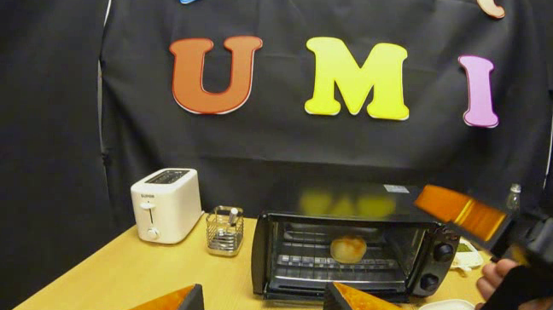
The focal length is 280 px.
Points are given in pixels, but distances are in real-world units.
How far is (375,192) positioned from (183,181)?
408mm

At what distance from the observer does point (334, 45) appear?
770 millimetres

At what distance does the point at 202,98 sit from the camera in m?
0.81

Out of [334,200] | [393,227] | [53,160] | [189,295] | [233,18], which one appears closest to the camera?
[189,295]

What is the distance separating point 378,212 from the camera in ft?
1.23

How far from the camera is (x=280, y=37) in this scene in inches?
30.86

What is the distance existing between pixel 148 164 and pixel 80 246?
42.9 centimetres

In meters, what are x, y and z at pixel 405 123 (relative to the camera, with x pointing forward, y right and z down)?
(0.769, 0.397, -0.116)

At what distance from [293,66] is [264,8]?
0.26 m

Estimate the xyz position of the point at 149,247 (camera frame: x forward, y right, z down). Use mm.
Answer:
(528, -283, 231)

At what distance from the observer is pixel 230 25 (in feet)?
2.58

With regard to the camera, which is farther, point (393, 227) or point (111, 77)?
point (111, 77)

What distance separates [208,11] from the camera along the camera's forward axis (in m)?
0.78

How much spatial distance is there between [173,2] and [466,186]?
1252 millimetres

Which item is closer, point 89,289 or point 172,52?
point 89,289

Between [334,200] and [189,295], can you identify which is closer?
[189,295]

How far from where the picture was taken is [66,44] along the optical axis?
60.6cm

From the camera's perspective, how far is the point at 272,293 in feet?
1.29

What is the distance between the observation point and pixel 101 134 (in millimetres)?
813

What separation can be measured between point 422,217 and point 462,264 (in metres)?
0.26

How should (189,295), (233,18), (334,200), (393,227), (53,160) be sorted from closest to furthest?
(189,295)
(393,227)
(334,200)
(53,160)
(233,18)

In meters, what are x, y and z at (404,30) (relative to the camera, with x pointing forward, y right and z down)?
(0.756, 0.430, -0.483)

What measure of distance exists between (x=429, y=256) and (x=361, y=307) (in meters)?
0.32
